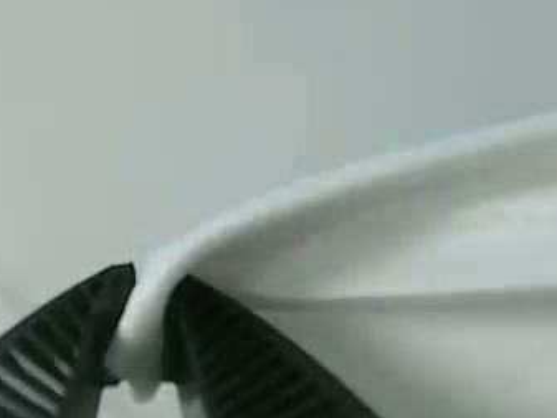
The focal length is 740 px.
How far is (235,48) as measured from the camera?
523 mm

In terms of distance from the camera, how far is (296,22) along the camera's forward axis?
518 mm

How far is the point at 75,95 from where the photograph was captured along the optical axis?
535 millimetres

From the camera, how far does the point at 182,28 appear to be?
0.524 meters

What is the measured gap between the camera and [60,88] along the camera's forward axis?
1.755ft

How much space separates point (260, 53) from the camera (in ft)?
1.714

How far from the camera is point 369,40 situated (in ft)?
1.694
